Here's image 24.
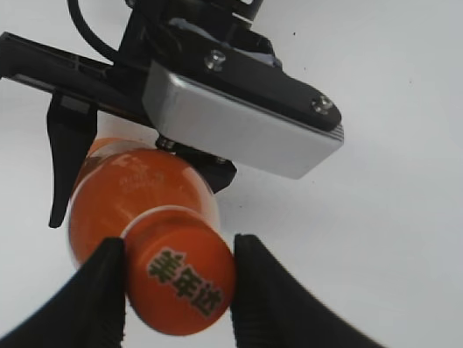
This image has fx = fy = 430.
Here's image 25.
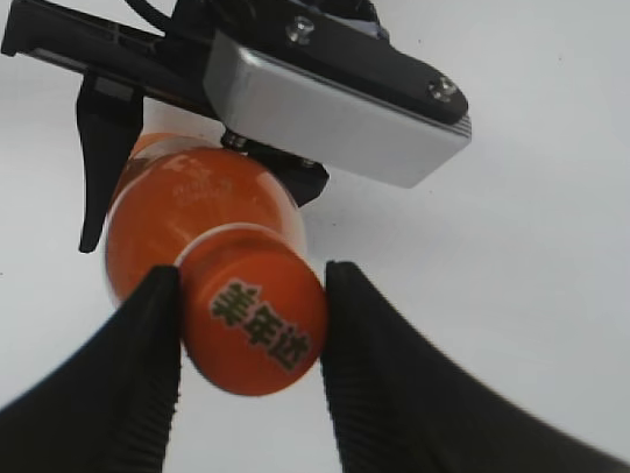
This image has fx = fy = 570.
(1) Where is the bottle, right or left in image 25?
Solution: left
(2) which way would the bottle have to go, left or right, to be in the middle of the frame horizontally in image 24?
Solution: right
